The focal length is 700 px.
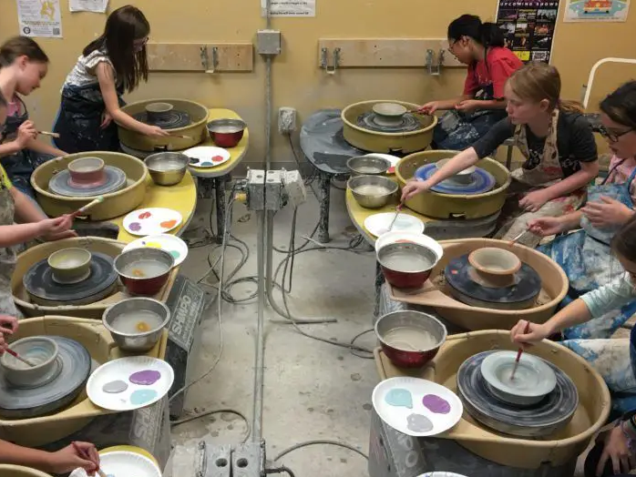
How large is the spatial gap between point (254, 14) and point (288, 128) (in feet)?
2.51

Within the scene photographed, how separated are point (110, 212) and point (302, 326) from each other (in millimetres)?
1108

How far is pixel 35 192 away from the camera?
3.15 meters

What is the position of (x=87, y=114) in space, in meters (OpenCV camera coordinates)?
(-1.26, -0.68, 3.76)

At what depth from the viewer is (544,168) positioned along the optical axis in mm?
3371

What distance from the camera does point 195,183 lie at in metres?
3.48

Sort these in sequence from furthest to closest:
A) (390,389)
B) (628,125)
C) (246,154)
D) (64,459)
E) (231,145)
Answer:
1. (246,154)
2. (231,145)
3. (628,125)
4. (390,389)
5. (64,459)

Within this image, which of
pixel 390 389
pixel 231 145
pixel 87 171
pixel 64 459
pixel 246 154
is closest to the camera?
pixel 64 459

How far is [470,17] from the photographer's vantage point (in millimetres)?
3923

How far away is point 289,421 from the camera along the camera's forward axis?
2.94 meters

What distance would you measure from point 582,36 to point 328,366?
279 cm

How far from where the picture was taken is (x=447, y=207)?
318 cm

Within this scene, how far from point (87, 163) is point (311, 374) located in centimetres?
144

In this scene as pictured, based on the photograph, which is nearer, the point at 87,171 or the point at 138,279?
the point at 138,279

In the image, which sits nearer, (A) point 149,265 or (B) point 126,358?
(B) point 126,358

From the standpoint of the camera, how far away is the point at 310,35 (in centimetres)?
446

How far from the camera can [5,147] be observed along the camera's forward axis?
124 inches

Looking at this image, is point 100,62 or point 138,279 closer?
point 138,279

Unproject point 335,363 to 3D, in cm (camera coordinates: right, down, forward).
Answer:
(8, 58, 328)

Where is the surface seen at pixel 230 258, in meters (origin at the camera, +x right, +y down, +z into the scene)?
(-0.51, 0.11, 4.03)

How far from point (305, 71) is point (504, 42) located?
125 cm

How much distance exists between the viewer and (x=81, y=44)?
440 centimetres

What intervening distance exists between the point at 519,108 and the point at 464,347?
4.08 ft
